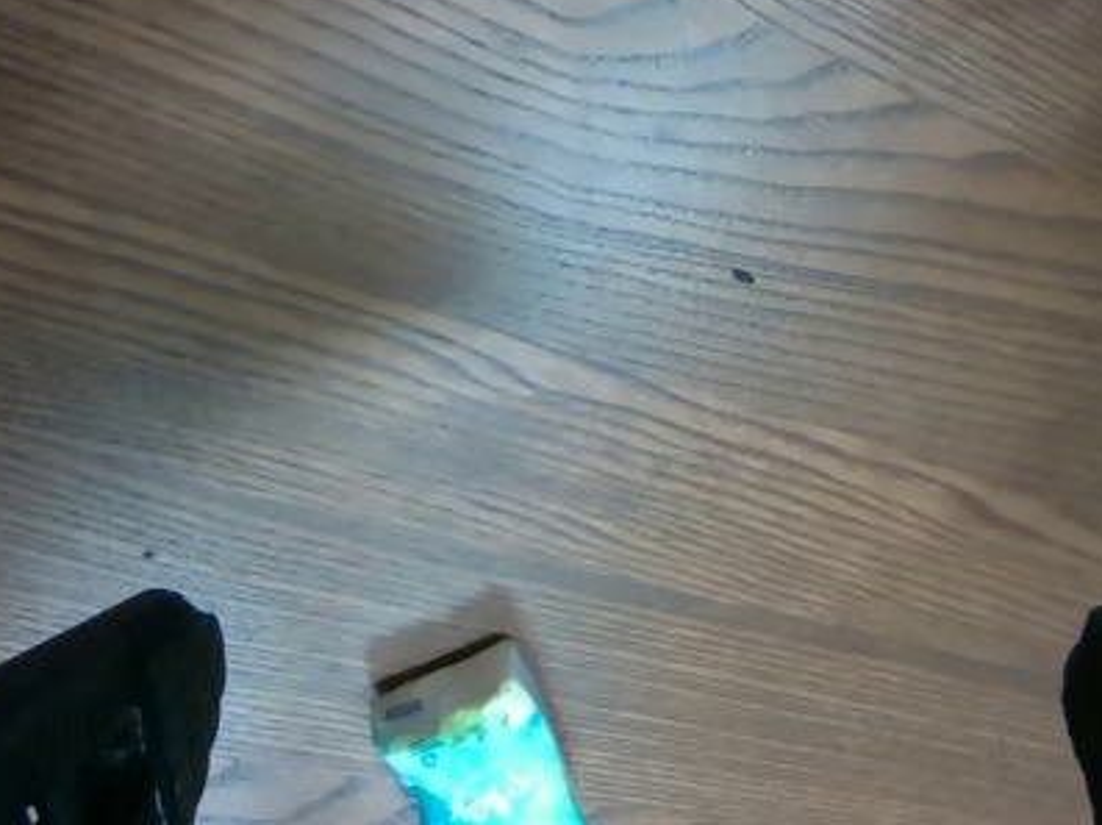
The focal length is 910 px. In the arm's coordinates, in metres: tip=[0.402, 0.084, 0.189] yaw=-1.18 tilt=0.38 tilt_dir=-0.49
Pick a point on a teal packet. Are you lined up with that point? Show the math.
Teal packet: pixel (459, 723)
Where the gripper would land: (444, 305)
Gap right in the picture ≈ -0.002 m
Gap up in the picture ≈ -0.127 m
Picture right, in the arm's axes = (cos(yaw), sin(yaw)) = (cos(-1.18), sin(-1.18)) = (0.381, -0.925)
Picture up, in the arm's axes = (-sin(yaw), cos(yaw)) = (0.925, 0.381)
Move = gap right × picture right + gap up × picture up = -0.002 × (0.381, -0.925) + (-0.127) × (0.925, 0.381) = (-0.118, -0.047) m
New position = tip + move = (0.402, 0.084) + (-0.118, -0.047) = (0.284, 0.037) m
Length of the move = √((-0.118)² + (-0.047)²) = 0.127 m
Lined up (within 0.02 m)? 0.127 ≥ 0.02, so no
